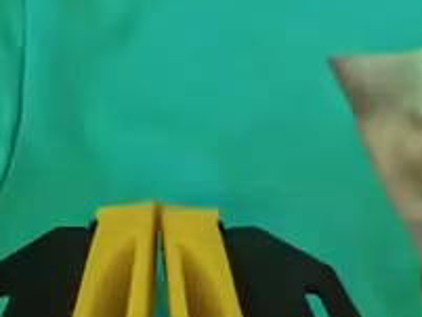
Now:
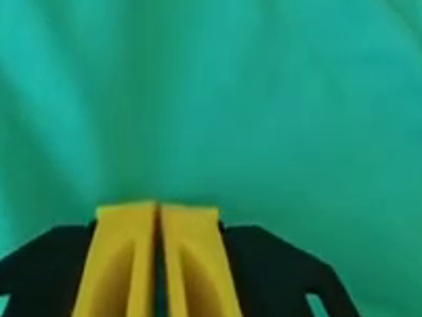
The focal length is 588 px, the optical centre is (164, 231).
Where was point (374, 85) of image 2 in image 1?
out of view
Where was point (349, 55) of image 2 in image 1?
out of view
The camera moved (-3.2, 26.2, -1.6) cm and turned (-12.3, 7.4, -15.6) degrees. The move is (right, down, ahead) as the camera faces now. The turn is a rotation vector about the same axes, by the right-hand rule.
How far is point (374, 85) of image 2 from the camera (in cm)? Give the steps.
In image 1: out of view, so can't triangulate
Depth ~ 25.4 cm
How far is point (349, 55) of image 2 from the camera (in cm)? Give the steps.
In image 1: out of view, so can't triangulate
Depth ~ 25.0 cm
